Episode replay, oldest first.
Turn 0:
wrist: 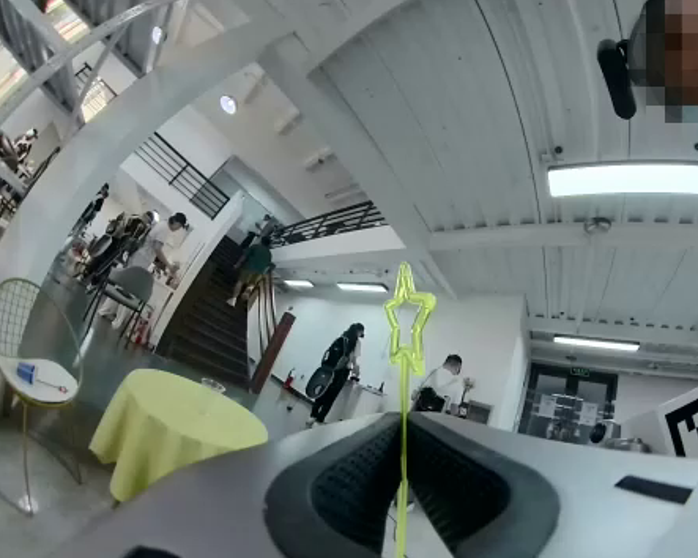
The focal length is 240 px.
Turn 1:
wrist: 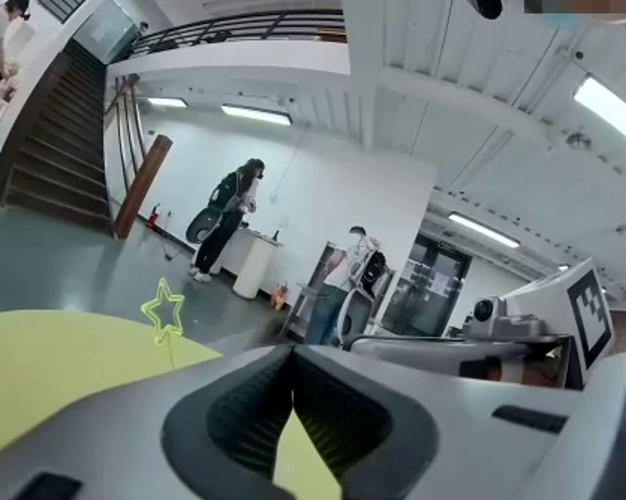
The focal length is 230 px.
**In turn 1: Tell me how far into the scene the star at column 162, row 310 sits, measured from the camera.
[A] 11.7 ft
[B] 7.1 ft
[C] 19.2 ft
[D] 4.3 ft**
D

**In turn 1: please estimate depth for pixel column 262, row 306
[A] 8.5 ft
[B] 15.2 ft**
A

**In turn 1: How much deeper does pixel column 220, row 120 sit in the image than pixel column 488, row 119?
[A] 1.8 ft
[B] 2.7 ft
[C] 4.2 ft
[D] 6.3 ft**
D

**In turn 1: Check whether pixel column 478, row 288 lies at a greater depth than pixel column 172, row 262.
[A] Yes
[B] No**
A

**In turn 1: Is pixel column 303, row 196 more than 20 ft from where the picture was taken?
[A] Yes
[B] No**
B

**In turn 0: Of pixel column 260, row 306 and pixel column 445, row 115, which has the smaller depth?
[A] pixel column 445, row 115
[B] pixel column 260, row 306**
A

